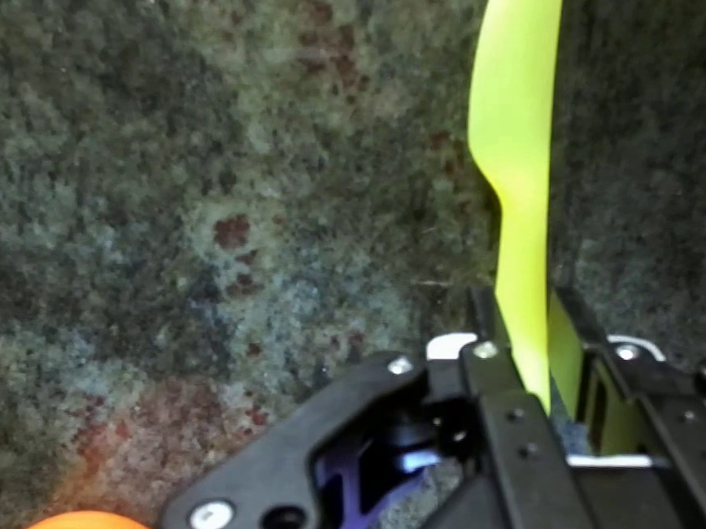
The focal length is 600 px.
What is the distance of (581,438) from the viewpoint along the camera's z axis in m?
0.128

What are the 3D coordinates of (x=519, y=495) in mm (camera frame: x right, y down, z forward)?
(22, 30, 76)

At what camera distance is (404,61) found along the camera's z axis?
0.536 ft

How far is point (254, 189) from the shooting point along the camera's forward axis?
0.172 metres

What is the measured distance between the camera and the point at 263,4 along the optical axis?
0.535ft

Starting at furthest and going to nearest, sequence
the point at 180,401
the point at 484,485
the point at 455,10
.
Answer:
the point at 180,401 → the point at 455,10 → the point at 484,485

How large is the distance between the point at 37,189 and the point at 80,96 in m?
0.029

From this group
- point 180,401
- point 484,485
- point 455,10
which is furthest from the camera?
point 180,401

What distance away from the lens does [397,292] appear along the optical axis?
0.572 feet

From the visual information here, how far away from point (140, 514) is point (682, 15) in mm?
216

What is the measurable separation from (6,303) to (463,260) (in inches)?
5.18

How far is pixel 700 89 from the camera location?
0.524ft

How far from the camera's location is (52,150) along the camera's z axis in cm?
17.3

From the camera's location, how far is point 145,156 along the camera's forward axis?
0.172 metres

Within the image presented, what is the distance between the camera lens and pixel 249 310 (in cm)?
17.8

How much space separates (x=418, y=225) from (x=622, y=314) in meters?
0.067

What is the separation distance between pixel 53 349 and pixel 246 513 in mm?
122

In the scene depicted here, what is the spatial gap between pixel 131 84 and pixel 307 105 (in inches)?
1.86

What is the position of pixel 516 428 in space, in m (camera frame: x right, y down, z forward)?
(0.026, 0.026, 0.093)

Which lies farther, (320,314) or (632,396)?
(320,314)

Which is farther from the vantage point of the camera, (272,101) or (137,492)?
(137,492)

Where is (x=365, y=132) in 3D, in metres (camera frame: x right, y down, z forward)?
(0.004, -0.037, 0.167)

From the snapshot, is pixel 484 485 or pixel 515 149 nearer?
pixel 484 485
